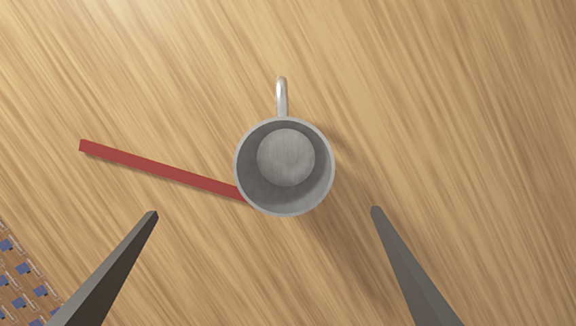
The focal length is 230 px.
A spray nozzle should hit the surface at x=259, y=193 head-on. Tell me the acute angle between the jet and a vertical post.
84°
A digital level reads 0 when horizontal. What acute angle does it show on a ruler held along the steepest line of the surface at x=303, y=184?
81°
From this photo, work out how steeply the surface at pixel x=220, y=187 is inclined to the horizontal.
0°
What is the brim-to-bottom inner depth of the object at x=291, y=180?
61 mm
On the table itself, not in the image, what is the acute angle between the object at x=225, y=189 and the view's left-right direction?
18°
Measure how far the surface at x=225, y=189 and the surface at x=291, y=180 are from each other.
70 mm
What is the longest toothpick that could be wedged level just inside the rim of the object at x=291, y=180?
74 mm
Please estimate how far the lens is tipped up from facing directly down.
9°
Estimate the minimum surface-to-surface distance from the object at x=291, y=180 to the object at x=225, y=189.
17 mm
